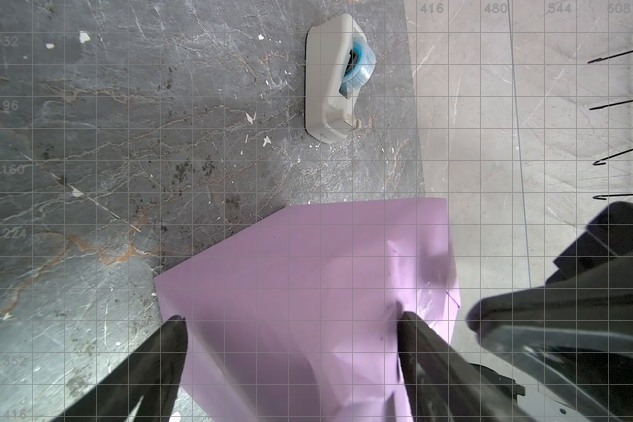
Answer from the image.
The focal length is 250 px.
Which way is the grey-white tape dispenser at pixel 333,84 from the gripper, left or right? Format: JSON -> {"value": "right"}
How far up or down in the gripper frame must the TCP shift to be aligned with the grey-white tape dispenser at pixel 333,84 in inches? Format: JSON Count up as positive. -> {"up_in": 2.6}
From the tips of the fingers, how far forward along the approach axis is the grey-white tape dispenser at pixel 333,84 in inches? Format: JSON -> {"value_in": 8.2}
